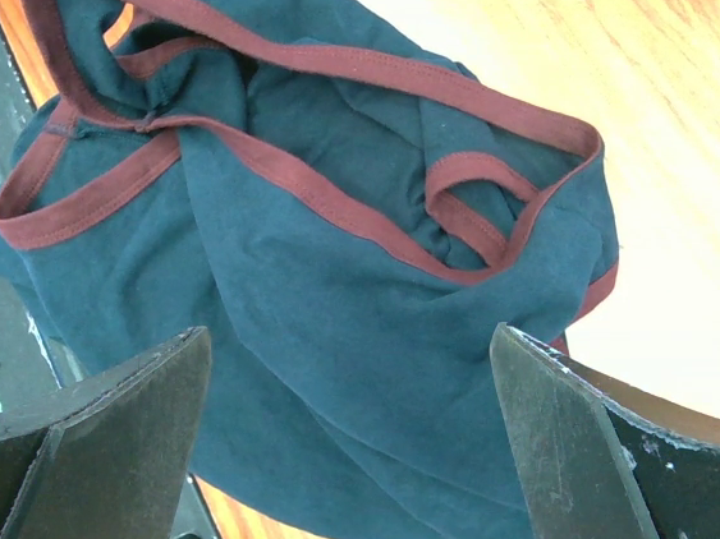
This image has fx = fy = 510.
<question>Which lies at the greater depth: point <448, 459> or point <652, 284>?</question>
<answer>point <652, 284></answer>
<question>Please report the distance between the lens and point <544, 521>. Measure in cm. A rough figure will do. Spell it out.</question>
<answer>eleven centimetres</answer>
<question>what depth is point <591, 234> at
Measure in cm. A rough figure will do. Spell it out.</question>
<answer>twenty-three centimetres</answer>
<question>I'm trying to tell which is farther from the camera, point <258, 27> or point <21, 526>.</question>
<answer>point <258, 27></answer>
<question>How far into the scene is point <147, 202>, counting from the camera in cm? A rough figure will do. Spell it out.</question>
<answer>twenty-six centimetres</answer>
